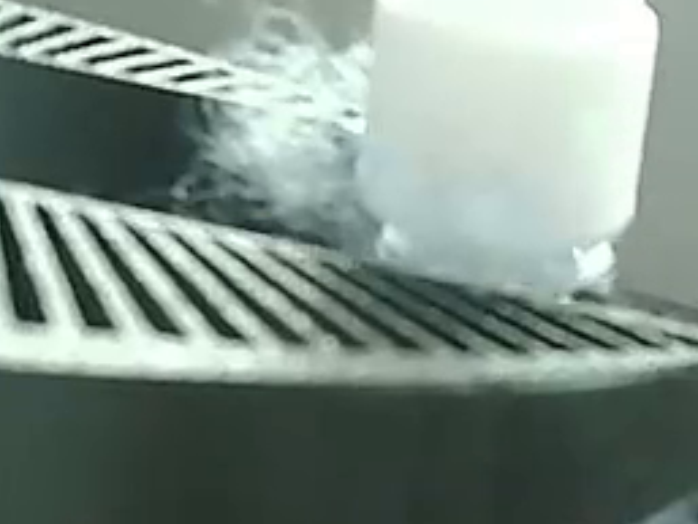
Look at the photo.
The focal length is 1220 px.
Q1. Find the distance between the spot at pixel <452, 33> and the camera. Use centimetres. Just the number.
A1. 8.4

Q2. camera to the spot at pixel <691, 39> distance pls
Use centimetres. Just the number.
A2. 46.1

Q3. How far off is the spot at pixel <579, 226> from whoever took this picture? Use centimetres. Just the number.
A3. 9.0

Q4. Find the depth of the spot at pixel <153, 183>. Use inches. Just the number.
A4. 4.5

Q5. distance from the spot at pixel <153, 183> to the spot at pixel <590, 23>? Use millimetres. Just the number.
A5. 46

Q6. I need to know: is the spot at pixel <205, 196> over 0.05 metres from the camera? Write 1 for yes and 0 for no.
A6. 1

